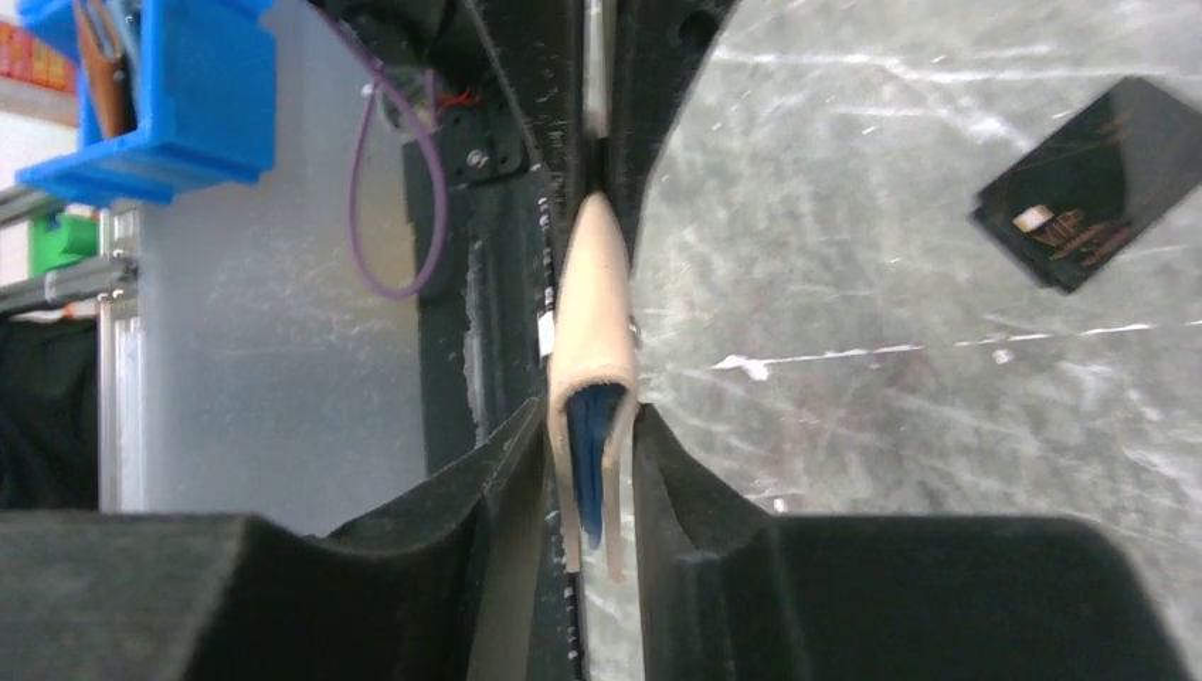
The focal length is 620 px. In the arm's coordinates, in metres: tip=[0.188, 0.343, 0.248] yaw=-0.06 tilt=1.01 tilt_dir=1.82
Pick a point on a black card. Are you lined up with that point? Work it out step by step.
Black card: at (1111, 170)
Going straight down, the gripper lands at: (782, 394)
Gap right in the picture ≈ 0.162 m
Gap up in the picture ≈ 0.110 m
Picture right, in the arm's axes = (cos(yaw), sin(yaw)) = (cos(-0.06), sin(-0.06)) = (0.998, -0.060)
Picture up, in the arm's axes = (-sin(yaw), cos(yaw)) = (0.060, 0.998)
Move = gap right × picture right + gap up × picture up = 0.162 × (0.998, -0.060) + 0.110 × (0.060, 0.998) = (0.168, 0.100) m
Target = tip + move = (0.188, 0.343) + (0.168, 0.100) = (0.356, 0.443) m
Distance to move = √(0.168² + 0.100²) = 0.196 m
Lined up (within 0.02 m)? 0.196 ≥ 0.02, so no
